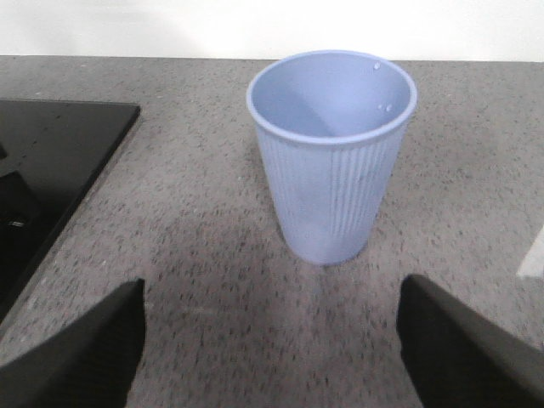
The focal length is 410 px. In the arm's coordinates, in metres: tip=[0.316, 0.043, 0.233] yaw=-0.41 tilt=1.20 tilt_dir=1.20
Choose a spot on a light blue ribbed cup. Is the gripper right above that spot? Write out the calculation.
Light blue ribbed cup: pixel (331, 112)
Where the gripper would land: below the picture
Gap right in the picture: about 0.034 m
Gap up in the picture: about 0.159 m
Picture right, in the arm's axes = (cos(yaw), sin(yaw)) = (cos(-0.41), sin(-0.41)) = (0.917, -0.399)
Picture up, in the arm's axes = (-sin(yaw), cos(yaw)) = (0.399, 0.917)
Move = gap right * picture right + gap up * picture up = 0.034 * (0.917, -0.399) + 0.159 * (0.399, 0.917) = (0.095, 0.132) m
Goal = tip + move = (0.316, 0.043) + (0.095, 0.132) = (0.411, 0.175) m
Length of the move = sqrt(0.095^2 + 0.132^2) = 0.163 m
Lined up (within 0.02 m)? 0.163 >= 0.02, so no
